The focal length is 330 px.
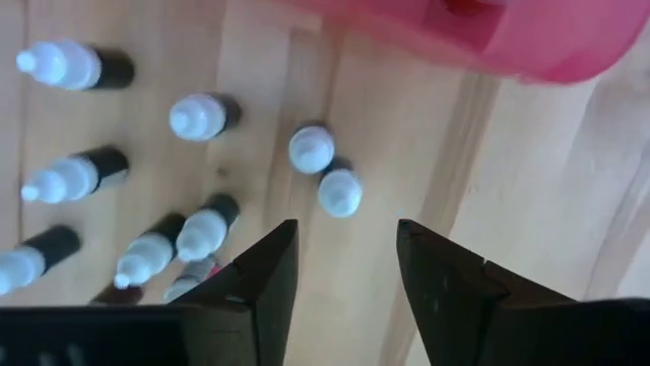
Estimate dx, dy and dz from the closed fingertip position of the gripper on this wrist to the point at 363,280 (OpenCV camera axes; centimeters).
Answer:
(1.1, 3.6, 7.3)

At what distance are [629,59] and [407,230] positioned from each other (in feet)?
0.472

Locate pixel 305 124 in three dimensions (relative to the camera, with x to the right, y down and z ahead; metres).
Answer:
(-0.009, -0.028, 0.161)

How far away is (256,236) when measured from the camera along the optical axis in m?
0.176

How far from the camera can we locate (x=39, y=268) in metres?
0.153

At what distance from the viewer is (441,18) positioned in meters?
0.147

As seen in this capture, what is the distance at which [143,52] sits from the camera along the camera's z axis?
0.501 feet

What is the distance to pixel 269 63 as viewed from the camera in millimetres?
153

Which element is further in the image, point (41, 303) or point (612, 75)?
point (41, 303)

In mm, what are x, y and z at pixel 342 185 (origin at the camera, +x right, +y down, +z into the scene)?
(7, 2, 128)

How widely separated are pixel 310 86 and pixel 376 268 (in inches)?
4.00

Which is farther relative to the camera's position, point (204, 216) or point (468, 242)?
point (468, 242)

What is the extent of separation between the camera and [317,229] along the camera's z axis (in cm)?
17.5

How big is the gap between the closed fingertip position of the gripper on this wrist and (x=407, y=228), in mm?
18

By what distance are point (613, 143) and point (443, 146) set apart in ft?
0.275

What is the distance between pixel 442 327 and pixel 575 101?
140 mm

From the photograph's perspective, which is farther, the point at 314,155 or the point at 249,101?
the point at 249,101

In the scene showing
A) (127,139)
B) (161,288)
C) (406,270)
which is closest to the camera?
(406,270)

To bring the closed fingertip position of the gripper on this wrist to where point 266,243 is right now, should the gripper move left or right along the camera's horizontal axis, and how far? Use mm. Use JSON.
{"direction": "left", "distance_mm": 25}

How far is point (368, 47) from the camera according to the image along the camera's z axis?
0.151m

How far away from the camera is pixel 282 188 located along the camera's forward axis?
16.9 centimetres

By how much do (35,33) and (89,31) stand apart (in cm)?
2.6

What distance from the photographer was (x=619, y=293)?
182 millimetres

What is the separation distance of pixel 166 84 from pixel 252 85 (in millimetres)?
41

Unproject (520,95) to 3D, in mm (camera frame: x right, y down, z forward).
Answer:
(93, -41, 155)

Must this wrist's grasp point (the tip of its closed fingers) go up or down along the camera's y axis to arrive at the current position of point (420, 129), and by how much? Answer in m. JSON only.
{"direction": "up", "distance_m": 0.044}

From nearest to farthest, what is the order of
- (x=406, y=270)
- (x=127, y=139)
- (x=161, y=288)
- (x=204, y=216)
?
(x=406, y=270) < (x=204, y=216) < (x=127, y=139) < (x=161, y=288)
